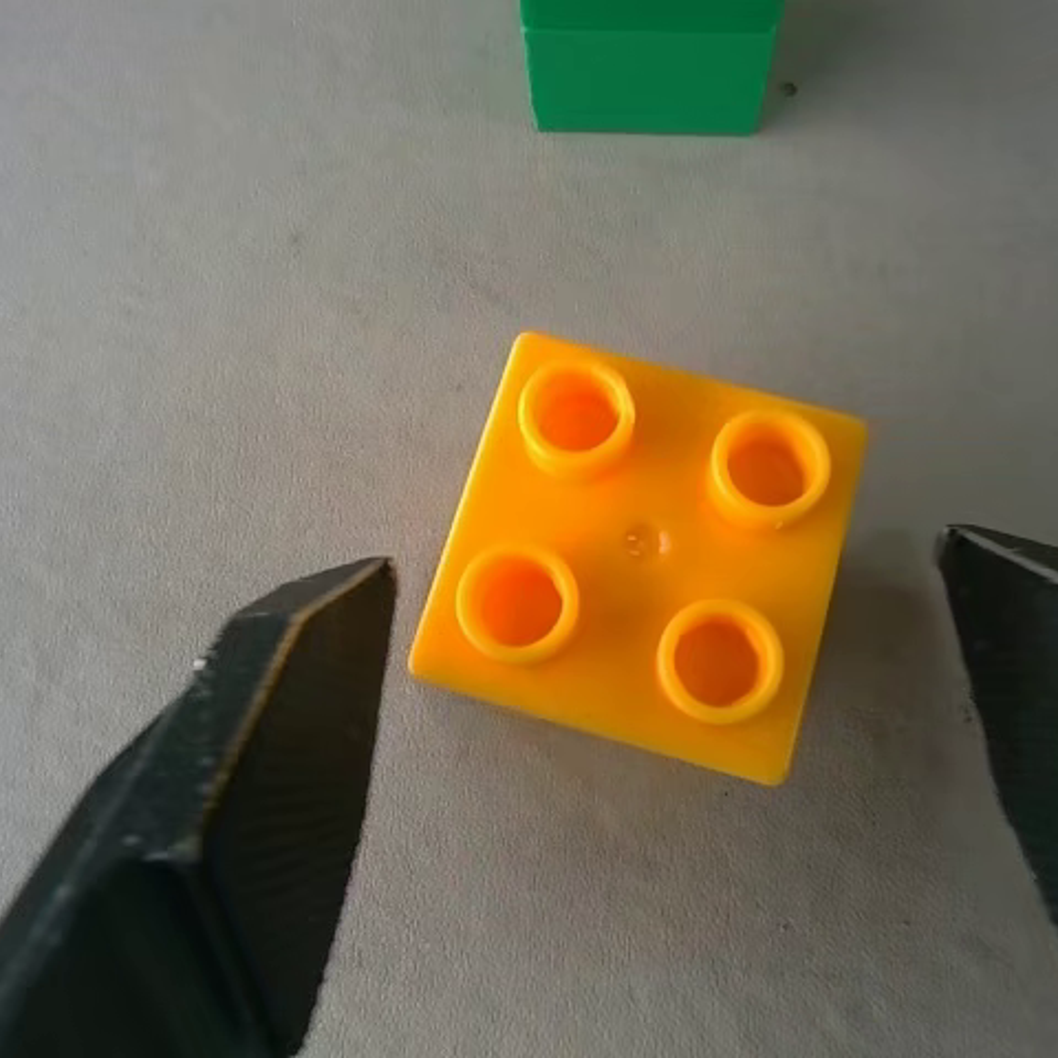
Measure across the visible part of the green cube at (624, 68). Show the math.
Actual size ~ 3.1 cm
Opposite edges: (527, 68), (770, 68)
Apparent size = 770 - 527 = 243 px
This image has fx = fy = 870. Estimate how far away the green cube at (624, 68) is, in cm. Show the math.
Depth = focal length * actual size / apparent size = 870 * 3.1 / 243 = 11.1 cm
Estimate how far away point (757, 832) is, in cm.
9.6
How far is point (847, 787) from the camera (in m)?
0.10
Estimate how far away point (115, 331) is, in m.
0.11
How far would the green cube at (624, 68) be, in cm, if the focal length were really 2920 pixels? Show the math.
Depth = focal length * actual size / apparent size = 2920 * 3.1 / 243 = 37.3 cm
